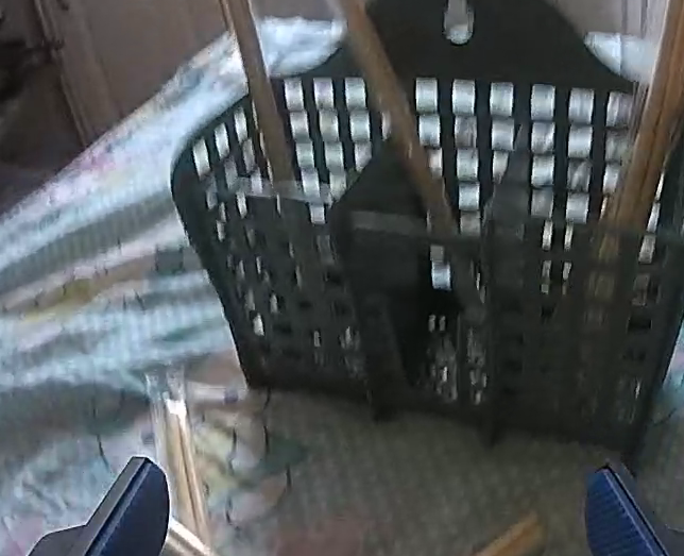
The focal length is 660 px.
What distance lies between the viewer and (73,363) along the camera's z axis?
1.055 feet

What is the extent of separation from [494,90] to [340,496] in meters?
0.163

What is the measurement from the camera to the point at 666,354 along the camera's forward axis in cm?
18.9

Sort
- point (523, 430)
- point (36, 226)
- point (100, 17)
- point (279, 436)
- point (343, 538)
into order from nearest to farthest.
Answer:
point (343, 538) → point (523, 430) → point (279, 436) → point (36, 226) → point (100, 17)

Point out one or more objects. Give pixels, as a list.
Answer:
- dark green utensil basket (445, 286)

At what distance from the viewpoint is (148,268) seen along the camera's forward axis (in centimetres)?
37.4

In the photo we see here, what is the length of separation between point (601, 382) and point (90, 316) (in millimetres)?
272

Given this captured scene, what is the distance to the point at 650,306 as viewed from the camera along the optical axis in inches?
7.08

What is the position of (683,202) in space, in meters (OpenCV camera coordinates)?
(0.102, -0.024, 0.176)

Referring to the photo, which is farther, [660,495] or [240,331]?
[240,331]

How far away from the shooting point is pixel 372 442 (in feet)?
0.832

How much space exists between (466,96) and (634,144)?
0.067m

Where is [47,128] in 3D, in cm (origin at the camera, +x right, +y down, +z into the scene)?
(-73.7, -37.7, 148.6)

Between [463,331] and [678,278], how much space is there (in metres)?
0.076

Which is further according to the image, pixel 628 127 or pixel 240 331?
pixel 240 331

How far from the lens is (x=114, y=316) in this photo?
0.348m

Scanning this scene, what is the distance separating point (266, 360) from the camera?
0.274m

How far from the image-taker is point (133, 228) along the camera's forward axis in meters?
0.413
